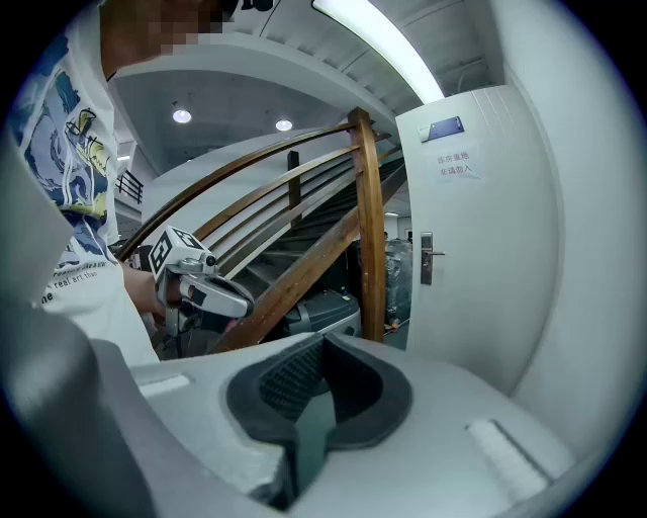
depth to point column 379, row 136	52.5 in
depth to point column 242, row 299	6.6 in
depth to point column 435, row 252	30.6 in
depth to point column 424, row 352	35.4 in
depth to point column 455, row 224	27.3 in
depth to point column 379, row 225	46.5 in
